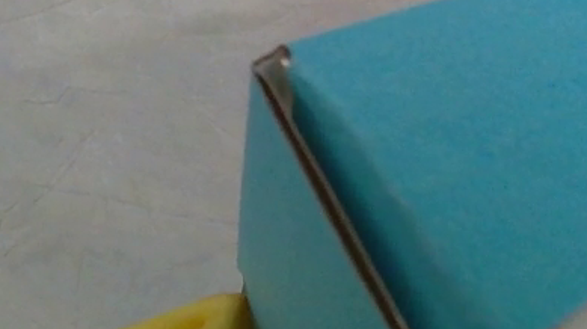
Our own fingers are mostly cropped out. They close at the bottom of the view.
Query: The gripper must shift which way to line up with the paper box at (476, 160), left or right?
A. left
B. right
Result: B.
